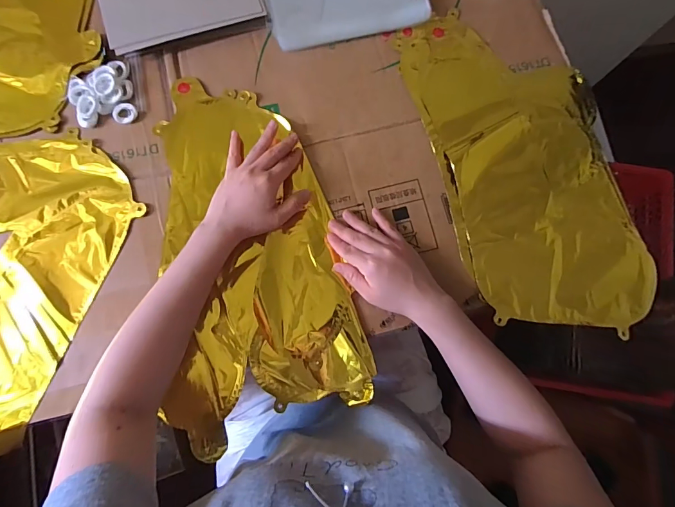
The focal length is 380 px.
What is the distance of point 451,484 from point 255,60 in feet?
1.675

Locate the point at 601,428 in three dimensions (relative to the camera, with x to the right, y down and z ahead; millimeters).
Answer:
(584, 386, 838)

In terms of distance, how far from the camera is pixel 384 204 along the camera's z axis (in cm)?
46.6

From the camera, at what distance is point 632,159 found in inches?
50.61

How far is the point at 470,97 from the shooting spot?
49.1 cm

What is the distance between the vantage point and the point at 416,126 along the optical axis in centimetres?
47.9

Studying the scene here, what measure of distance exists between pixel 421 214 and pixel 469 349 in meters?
0.167

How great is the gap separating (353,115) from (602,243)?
347 mm

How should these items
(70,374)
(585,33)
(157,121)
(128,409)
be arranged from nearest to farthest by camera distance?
1. (128,409)
2. (70,374)
3. (157,121)
4. (585,33)

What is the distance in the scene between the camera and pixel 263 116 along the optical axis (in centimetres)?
47.5

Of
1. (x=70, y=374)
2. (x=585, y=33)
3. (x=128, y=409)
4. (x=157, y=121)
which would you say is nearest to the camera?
(x=128, y=409)

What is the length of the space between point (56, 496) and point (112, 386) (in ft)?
0.286

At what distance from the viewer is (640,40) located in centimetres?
111.1

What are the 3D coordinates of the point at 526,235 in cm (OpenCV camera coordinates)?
(23.3, -2.3, 46.6)

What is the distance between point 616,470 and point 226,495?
35.72 inches

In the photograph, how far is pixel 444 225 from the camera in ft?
1.522

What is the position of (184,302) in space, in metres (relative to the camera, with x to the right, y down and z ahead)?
(-0.157, 0.050, 0.389)

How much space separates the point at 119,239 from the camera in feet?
1.448

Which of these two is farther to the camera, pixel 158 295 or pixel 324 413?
pixel 324 413

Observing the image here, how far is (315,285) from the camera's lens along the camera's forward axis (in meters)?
0.443

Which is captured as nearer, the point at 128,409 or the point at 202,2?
the point at 128,409

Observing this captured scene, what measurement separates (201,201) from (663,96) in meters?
1.464

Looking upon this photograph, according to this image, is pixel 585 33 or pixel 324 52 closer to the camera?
pixel 324 52
